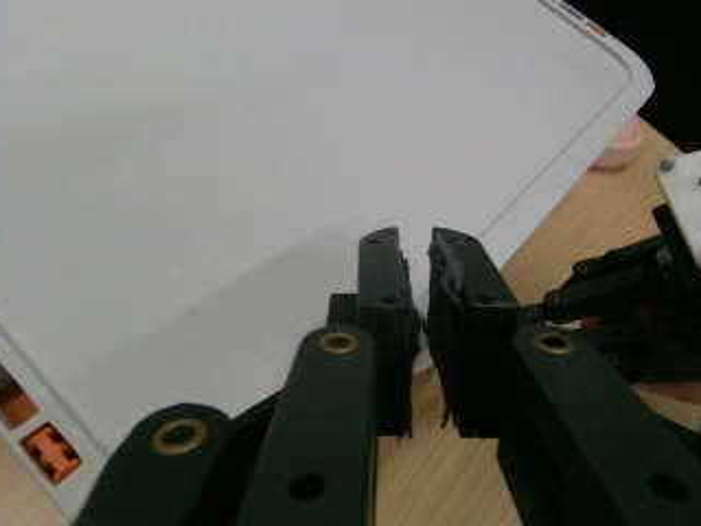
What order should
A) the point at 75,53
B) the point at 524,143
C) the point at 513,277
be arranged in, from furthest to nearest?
the point at 513,277 → the point at 524,143 → the point at 75,53

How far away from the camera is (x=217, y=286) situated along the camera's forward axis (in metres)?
0.10

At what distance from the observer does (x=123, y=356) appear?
9.1 centimetres

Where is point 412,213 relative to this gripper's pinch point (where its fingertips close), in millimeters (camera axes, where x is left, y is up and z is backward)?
(-2, 15, -13)

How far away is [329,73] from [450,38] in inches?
2.14

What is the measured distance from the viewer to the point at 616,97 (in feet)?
0.57

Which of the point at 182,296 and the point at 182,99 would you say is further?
the point at 182,99

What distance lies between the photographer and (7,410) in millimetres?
83

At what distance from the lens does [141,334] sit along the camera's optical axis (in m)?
0.09

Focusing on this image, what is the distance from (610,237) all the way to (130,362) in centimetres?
39.7

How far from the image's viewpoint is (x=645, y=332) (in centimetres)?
20.4

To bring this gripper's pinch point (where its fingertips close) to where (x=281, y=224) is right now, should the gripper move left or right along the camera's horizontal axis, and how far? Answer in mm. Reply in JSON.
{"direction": "left", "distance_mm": 30}

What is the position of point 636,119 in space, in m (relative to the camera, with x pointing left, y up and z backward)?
(-0.271, 0.136, -0.437)

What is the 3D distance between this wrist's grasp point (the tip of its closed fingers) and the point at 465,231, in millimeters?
24

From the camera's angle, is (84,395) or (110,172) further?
(110,172)

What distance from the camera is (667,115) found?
2.140 feet

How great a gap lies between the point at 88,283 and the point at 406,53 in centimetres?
12.1

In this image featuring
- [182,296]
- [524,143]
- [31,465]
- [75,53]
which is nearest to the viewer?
[31,465]

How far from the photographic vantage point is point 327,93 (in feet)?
0.47

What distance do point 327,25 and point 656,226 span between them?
1.240 feet

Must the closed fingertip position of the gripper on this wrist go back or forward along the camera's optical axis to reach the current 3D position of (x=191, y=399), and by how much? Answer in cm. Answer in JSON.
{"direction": "back", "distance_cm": 2.2}

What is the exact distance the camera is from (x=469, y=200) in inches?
5.16

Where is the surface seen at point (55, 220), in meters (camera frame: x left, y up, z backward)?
(0.062, 0.009, -0.102)

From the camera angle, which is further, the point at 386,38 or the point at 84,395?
the point at 386,38

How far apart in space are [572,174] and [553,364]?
0.10m

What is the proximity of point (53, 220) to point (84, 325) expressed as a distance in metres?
0.03

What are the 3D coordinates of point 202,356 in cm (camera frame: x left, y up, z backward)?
(2.9, -1.8, -9.4)
